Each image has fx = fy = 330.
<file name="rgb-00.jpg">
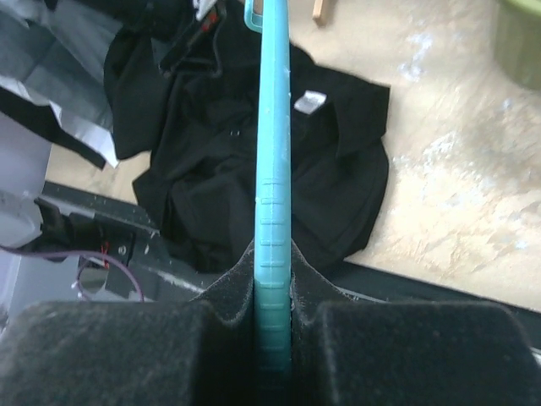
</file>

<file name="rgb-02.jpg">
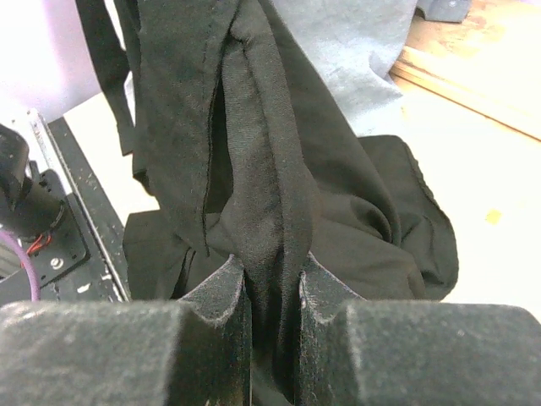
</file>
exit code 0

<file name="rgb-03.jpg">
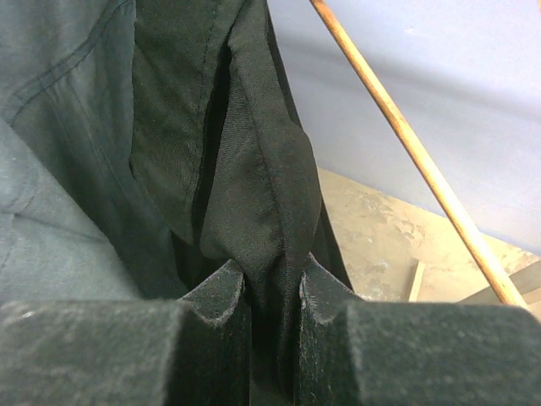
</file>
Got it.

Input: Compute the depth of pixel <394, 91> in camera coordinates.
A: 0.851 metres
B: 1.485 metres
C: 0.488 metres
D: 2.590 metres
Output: C
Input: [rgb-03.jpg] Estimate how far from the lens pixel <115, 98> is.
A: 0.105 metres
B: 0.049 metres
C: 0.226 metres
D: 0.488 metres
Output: C
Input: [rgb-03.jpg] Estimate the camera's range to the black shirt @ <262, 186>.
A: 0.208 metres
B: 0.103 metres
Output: B
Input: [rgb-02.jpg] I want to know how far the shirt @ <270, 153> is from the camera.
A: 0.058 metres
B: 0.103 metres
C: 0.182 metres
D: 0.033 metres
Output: B
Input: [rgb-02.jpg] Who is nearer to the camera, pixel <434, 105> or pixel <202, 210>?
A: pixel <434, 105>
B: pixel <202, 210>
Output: B
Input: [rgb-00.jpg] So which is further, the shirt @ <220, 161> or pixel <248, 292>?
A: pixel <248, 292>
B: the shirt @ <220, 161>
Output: B
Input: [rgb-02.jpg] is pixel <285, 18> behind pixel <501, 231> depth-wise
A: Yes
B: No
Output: A
